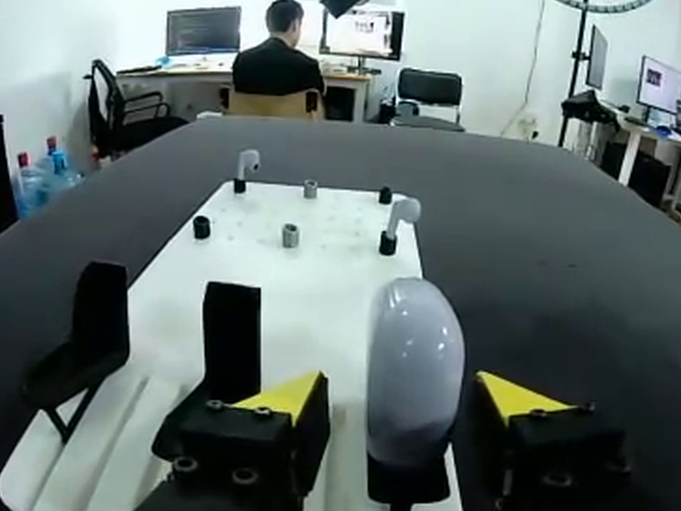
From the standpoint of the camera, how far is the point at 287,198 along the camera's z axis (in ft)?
1.02

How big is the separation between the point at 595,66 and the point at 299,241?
7.695 feet

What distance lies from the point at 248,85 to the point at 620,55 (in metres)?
2.65

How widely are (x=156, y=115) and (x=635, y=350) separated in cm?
256.1

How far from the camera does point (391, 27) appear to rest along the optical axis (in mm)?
2262

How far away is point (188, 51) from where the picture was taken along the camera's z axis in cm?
242.3

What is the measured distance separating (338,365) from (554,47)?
10.109ft

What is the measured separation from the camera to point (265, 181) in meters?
0.35

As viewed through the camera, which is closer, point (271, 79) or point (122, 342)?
point (122, 342)

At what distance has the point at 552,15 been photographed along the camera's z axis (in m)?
2.20

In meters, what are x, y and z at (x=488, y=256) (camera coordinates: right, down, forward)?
(0.100, 0.001, 0.255)

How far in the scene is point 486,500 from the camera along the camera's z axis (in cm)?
10.7

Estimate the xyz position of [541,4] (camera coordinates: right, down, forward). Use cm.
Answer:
(140.4, -182.6, 217.4)

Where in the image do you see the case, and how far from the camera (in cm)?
(413, 357), 8.7 cm

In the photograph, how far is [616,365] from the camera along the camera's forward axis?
159mm

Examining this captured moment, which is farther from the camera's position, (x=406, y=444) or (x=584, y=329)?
(x=584, y=329)

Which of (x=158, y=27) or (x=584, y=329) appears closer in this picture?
(x=584, y=329)

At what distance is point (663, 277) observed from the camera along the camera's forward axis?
0.23m
